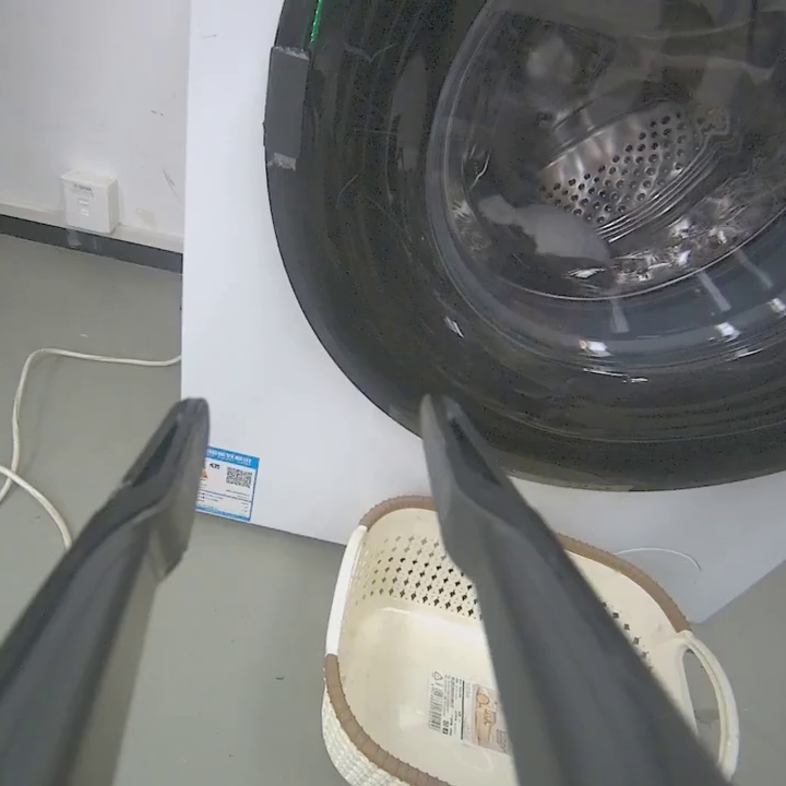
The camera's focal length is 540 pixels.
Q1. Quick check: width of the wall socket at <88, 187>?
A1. About 10.3cm.

